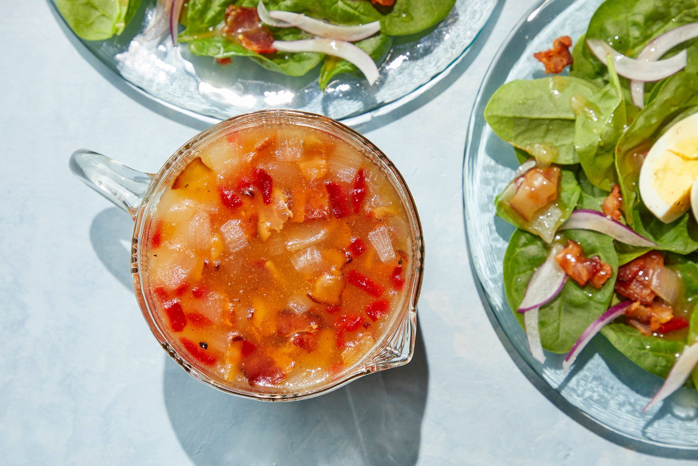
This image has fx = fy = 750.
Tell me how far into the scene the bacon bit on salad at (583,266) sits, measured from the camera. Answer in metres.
About 0.315 metres
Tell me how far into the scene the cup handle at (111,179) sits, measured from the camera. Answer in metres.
About 0.308 metres
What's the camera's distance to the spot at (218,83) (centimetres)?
About 34.3 centimetres
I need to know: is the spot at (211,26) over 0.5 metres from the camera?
No
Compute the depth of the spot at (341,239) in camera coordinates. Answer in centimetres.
About 28.8 centimetres
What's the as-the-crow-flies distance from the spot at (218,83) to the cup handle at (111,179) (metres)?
About 0.069 metres
